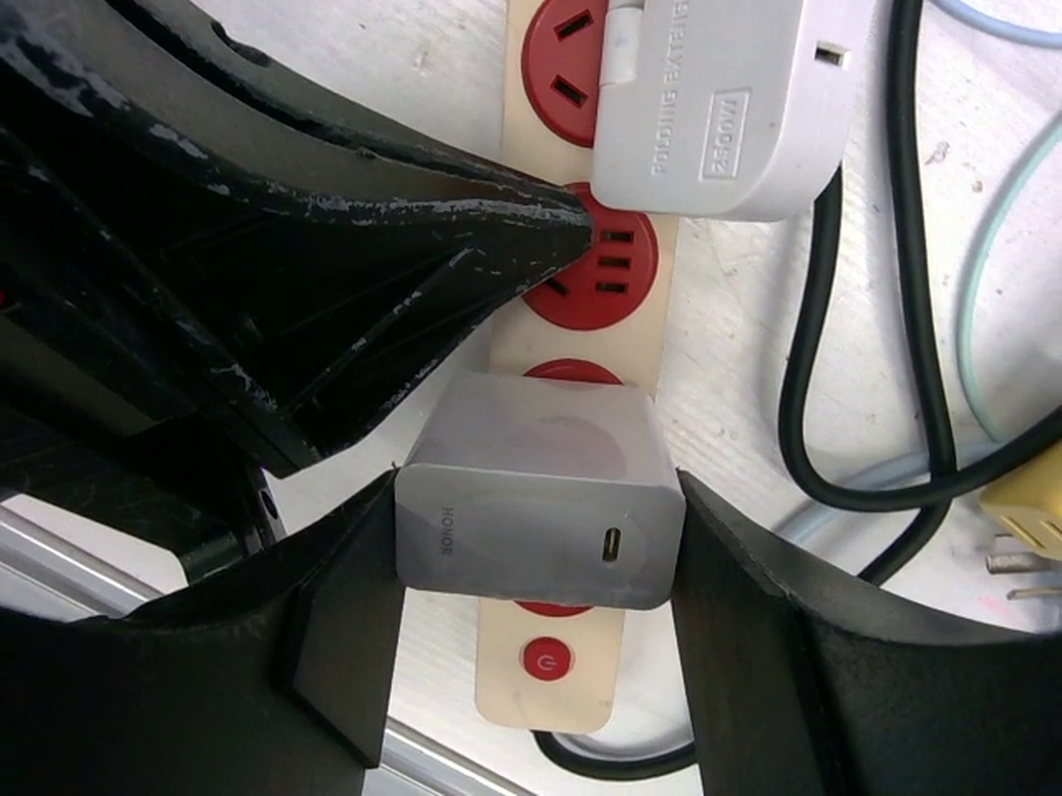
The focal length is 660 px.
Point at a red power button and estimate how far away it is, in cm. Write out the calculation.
Pixel: (548, 655)
Edges: (523, 659), (571, 659)
Span in the image = 571 - 523 = 48 px
True span: about 1.5 cm
Distance from the camera = focal length * true span / span in the image = 660 * 1.5 / 48 = 20.6 cm
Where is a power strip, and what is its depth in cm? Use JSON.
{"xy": [588, 324], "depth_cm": 16.4}
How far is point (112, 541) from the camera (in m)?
0.236
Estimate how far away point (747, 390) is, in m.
0.202
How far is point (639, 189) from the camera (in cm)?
12.8
